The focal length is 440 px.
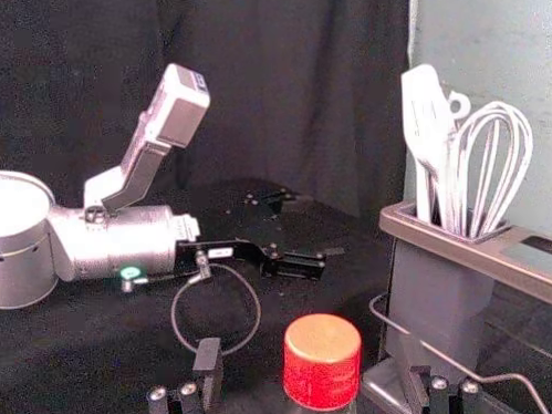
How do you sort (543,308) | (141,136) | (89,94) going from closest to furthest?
(141,136)
(543,308)
(89,94)

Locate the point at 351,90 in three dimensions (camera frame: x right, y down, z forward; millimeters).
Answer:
(154, -239, 882)

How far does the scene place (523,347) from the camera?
1.403ft

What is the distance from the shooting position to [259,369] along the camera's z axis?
393 millimetres

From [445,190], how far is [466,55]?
0.62 meters

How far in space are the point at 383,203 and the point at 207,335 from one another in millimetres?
616

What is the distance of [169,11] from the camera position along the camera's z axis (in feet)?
2.32

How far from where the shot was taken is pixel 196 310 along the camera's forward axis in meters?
0.47

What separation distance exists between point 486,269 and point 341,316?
0.23m

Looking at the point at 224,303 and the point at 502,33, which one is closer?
the point at 224,303

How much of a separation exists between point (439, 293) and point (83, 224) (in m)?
0.26

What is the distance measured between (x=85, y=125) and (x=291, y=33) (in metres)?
0.40

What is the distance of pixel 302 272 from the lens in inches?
15.35

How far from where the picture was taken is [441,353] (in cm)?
29.4

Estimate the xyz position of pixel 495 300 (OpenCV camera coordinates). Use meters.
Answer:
(0.249, 0.106, 0.495)

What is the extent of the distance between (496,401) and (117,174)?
13.40 inches

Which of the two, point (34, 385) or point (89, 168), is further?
point (89, 168)

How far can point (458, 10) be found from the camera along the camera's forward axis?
2.570 ft

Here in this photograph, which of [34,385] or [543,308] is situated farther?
[543,308]

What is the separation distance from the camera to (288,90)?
84.3 centimetres

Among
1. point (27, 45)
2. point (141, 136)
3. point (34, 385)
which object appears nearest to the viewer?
point (141, 136)

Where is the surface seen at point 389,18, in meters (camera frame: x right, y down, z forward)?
(0.223, -0.370, 0.834)

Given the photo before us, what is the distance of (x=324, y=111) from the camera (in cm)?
88.7
